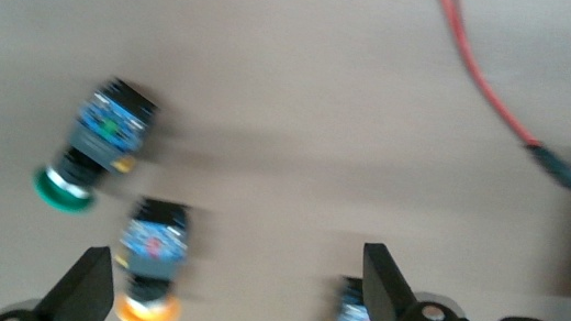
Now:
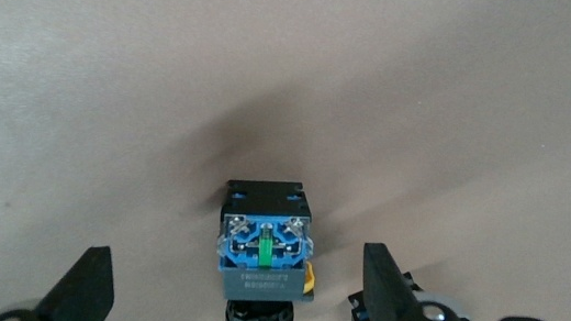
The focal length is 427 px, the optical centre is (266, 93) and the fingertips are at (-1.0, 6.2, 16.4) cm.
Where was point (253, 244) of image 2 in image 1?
[103, 120]
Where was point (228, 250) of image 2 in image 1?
[86, 112]
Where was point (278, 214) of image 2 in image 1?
[130, 113]
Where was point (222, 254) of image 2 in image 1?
[81, 113]
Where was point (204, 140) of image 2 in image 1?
[118, 45]
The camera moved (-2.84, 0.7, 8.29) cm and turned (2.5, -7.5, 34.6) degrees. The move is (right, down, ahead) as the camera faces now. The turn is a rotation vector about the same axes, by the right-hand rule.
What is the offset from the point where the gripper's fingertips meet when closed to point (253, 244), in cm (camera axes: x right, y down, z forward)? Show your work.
Match in image 1: (103, 120)
Lens distortion: small
Without the rotation = (103, 120) rotated by (-2.5, 7.5, -34.6) degrees = (208, 206)
Parallax in x = 208 - 253 = -45 px
Pixels from centre = 208 - 266 = -58 px
Depth = (focal length * move right - pixels from centre * move ahead) / parallax = (427 * (-2.84) - (-58) * 8.29) / (-45) = (-1212.68 - (-480.82)) / (-45) = -731.86 / (-45) = 16.3 cm
Right of the camera = (x - centre x) * depth / focal length = (253 - 266) * 16.3 / 427 = -0.5 cm
Down from the camera = (y - centre y) * depth / focal length = (244 - 93) * 16.3 / 427 = 5.8 cm
Offset = (right, down, depth) - fingertips = (-0.5, 5.8, 16.3) - (-1.0, 6.2, 16.4) = (0.5, -0.4, -0.1) cm
Is that point where the fingertips would close? yes
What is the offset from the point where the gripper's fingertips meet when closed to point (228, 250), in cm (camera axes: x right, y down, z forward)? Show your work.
Match in image 1: (86, 112)
Lens distortion: small
Without the rotation = (86, 112) rotated by (-2.5, 7.5, -34.6) degrees = (190, 208)
Parallax in y = 208 - 250 = -42 px
Pixels from centre = 208 - 93 = 115 px
Depth = (focal length * move down - pixels from centre * move ahead) / parallax = (427 * 0.7 - 115 * 8.29) / (-42) = (298.9 - 953.35) / (-42) = -654.45 / (-42) = 15.6 cm
Right of the camera = (x - centre x) * depth / focal length = (228 - 266) * 15.6 / 427 = -1.4 cm
Down from the camera = (y - centre y) * depth / focal length = (250 - 93) * 15.6 / 427 = 5.7 cm
Offset = (right, down, depth) - fingertips = (-1.4, 5.7, 15.6) - (-1.0, 6.2, 16.4) = (-0.4, -0.5, -0.8) cm
Is that point where the fingertips would close? yes
